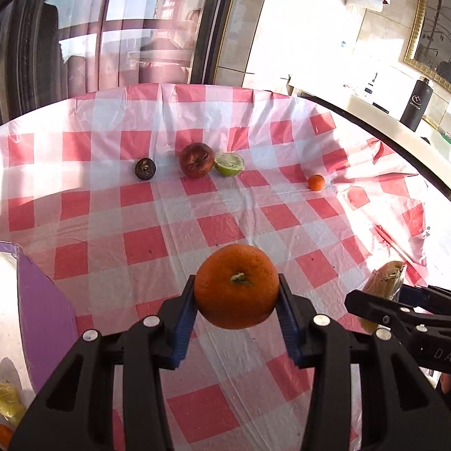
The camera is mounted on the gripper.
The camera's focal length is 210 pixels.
Of the small dark shrivelled fruit near (145, 169) and the dark red apple, the smaller one in real life is the small dark shrivelled fruit.
For the small orange near (316, 182) to get to the small dark shrivelled fruit near (145, 169), it must be dragged across the image to the left.
Horizontal move in the image needed to bring the dark red apple to the small orange near (316, 182): right.
